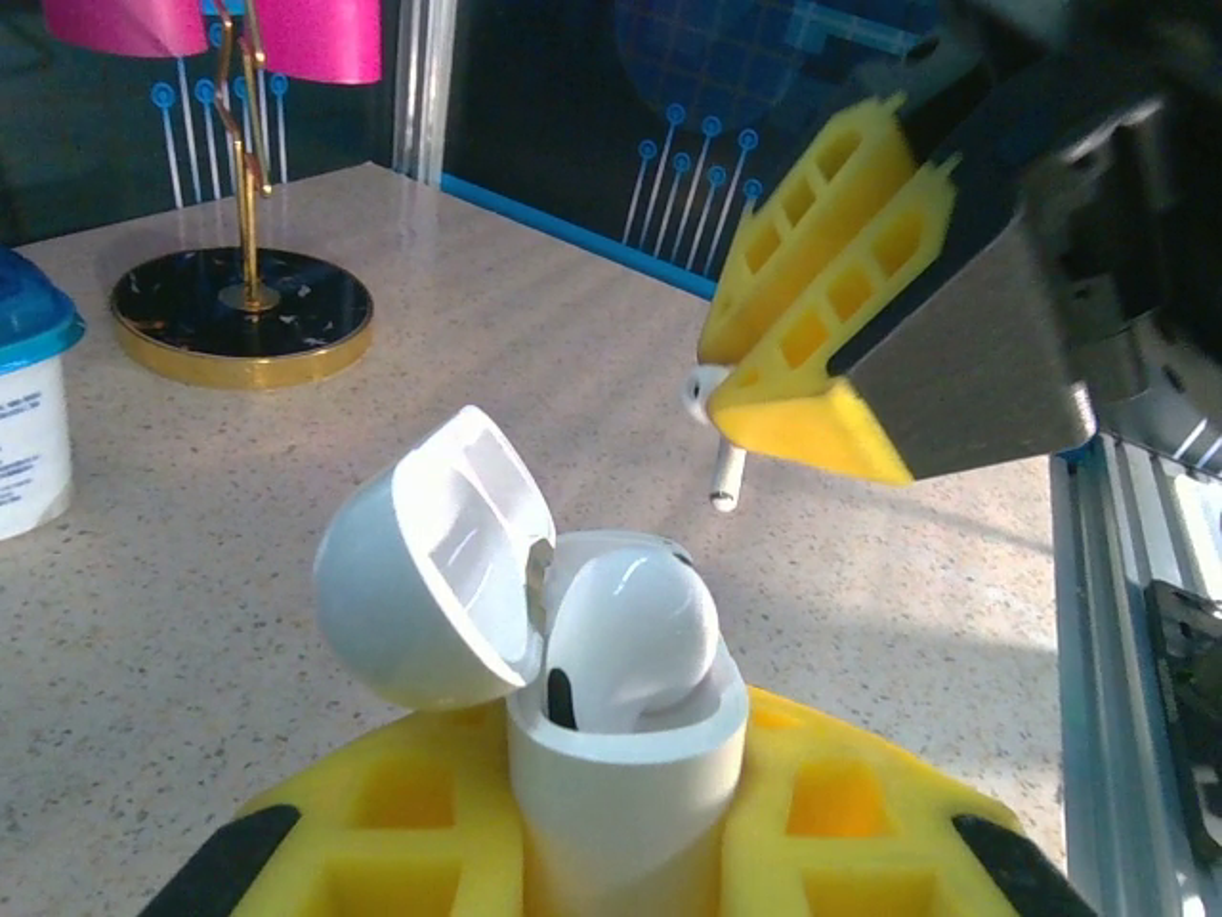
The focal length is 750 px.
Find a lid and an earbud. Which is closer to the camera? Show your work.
Lid: pixel (41, 323), depth ≈ 28.3 cm
Earbud: pixel (634, 635), depth ≈ 6.6 cm
Compare the depths: 6.6 < 28.3
Closer to the camera: earbud
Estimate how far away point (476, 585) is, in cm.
6.4
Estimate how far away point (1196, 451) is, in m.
0.617
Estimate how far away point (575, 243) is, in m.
0.773
